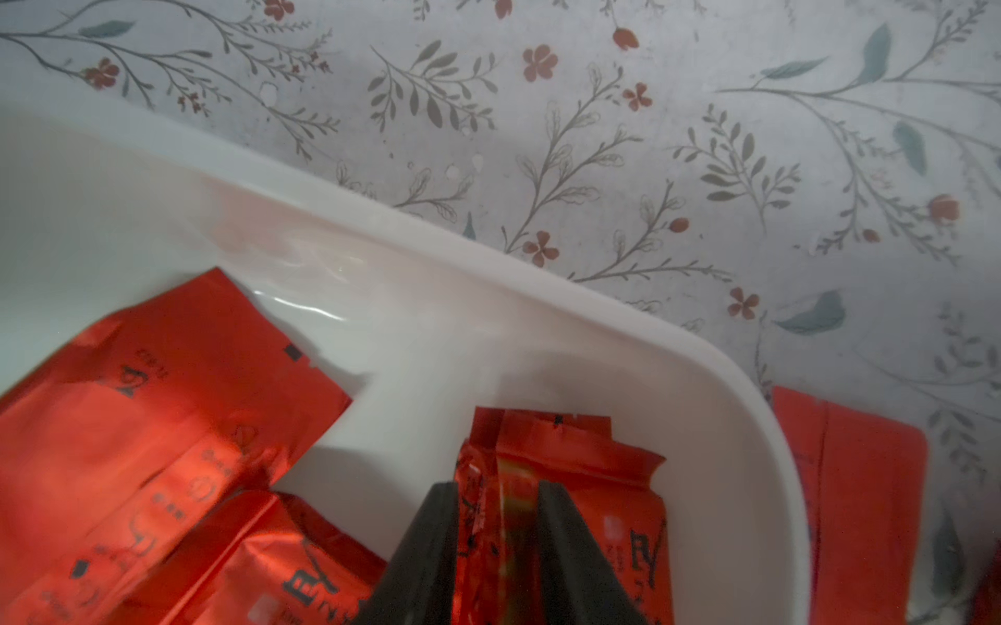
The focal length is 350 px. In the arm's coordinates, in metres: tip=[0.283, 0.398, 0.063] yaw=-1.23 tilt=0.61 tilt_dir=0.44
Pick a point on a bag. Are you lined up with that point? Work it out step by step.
Bag: pixel (179, 404)
Where the gripper would land if lowered vertically: (498, 505)
Error right in the image ≈ -0.093 m
Error up in the image ≈ 0.023 m
Image right, in the arm's axes = (cos(yaw), sin(yaw)) = (cos(-1.23), sin(-1.23)) = (0.334, -0.942)
Image up, in the arm's axes = (-sin(yaw), cos(yaw)) = (0.942, 0.334)
Move = error right · image right + error up · image up = -0.093 · (0.334, -0.942) + 0.023 · (0.942, 0.334) = (-0.009, 0.095) m
New position = tip + move = (0.283, 0.398) + (-0.009, 0.095) = (0.274, 0.493) m
Length of the move = √((-0.009)² + 0.095²) = 0.095 m
Lined up (within 0.02 m)? 0.095 ≥ 0.02, so no
